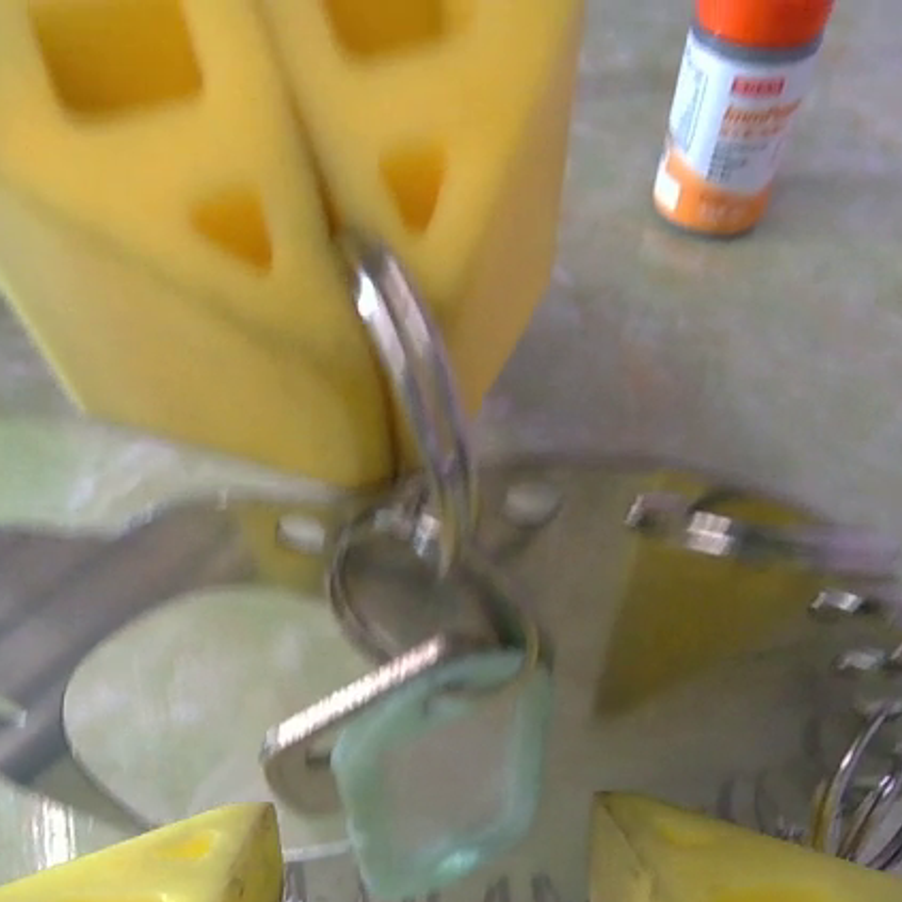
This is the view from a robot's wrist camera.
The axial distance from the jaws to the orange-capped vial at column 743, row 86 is 30.2 cm.
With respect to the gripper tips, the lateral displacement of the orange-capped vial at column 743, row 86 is 12.8 cm right.
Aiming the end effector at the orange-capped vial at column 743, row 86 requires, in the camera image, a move up.
